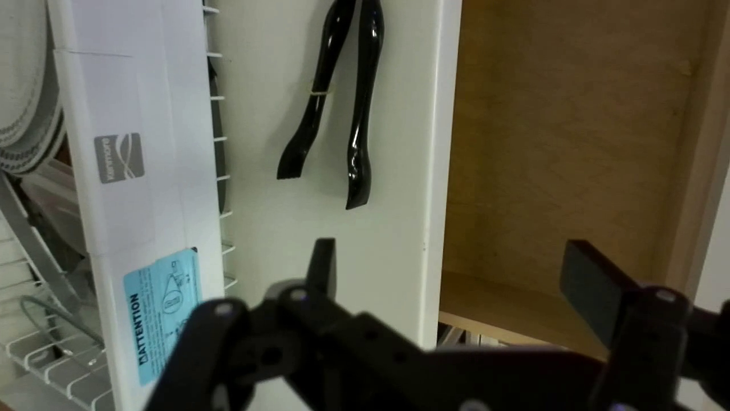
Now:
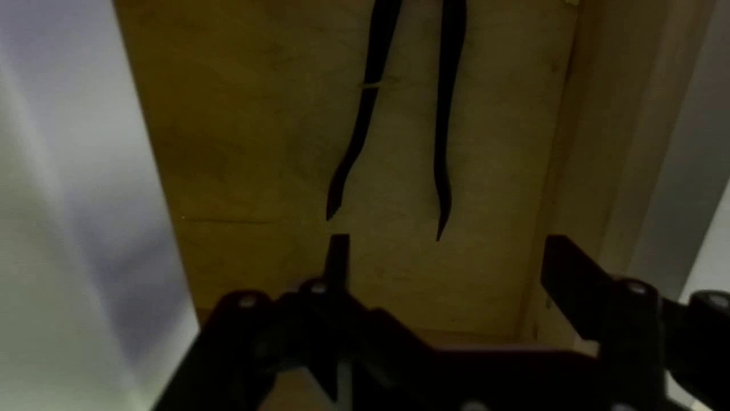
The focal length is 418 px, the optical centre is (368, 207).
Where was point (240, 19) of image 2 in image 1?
[474, 80]
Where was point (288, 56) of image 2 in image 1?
[497, 101]
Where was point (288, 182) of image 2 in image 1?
[482, 177]
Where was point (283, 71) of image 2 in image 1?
[493, 109]
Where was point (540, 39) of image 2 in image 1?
[665, 94]
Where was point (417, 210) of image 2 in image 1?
[568, 204]
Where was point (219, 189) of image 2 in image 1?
hidden
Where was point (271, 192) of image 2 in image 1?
[470, 183]
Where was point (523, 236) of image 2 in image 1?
[649, 231]
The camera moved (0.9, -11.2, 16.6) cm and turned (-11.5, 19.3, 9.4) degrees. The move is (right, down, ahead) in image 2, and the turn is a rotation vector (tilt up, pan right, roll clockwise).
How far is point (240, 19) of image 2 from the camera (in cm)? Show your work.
Same point in image 1: (474, 80)
Lens distortion: small
Corrected for the turn = (474, 80) rotated by (11.5, -19.3, -9.4) degrees = (303, -21)
Disparity in x = 303 − 240 = 63 px
Pixels from centre = 303 − 368 = -65 px
Depth = (focal length × move right − pixels from centre × move ahead) ÷ disparity = (418 × 0.9 − (-65) × 16.6) ÷ 63 = (376.2 − (-1079)) ÷ 63 = 1455.2 ÷ 63 = 23.1 cm
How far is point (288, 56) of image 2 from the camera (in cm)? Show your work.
Same point in image 1: (497, 101)
Lens distortion: small
Corrected for the turn = (497, 101) rotated by (11.5, -19.3, -9.4) degrees = (330, 2)
Disparity in y = 2 − 56 = -54 px
Pixels from centre = 2 − 207 = -205 px
Depth = (focal length × move down − pixels from centre × move ahead) ÷ disparity = (418 × (-11.2) − (-205) × 16.6) ÷ (-54) = (-4681.6 − (-3403)) ÷ (-54) = -1278.6 ÷ (-54) = 23.7 cm
